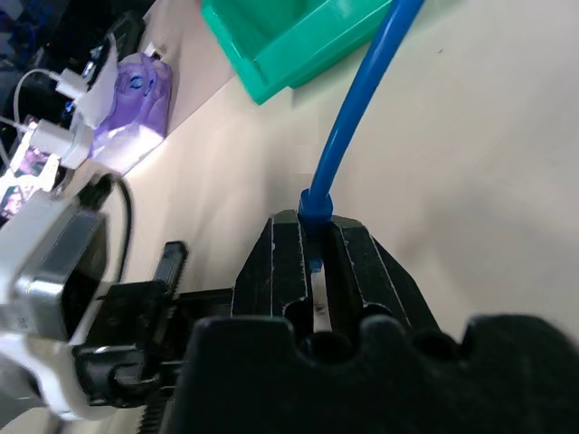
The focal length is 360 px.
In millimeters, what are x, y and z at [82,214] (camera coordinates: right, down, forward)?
(-77, -1, 136)

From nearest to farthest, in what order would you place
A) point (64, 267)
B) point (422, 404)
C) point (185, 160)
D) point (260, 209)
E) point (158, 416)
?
point (422, 404) < point (64, 267) < point (158, 416) < point (260, 209) < point (185, 160)

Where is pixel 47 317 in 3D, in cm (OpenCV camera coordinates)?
(-8.0, 3.4, 12.0)

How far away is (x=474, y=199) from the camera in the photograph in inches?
5.53

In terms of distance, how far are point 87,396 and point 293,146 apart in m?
0.17

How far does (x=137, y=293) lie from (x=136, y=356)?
0.03 metres

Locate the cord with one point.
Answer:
(357, 109)

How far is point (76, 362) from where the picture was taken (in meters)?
0.15

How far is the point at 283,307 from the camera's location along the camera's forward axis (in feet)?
0.21

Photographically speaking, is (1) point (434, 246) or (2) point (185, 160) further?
(2) point (185, 160)

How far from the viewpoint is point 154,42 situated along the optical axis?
0.56m

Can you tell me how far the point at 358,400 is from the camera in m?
0.05

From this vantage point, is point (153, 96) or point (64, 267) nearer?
point (64, 267)

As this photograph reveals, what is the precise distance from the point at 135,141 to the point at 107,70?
89mm

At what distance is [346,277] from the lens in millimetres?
74

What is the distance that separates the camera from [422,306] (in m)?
0.07

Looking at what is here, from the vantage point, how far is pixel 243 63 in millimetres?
225

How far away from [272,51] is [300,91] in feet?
0.14
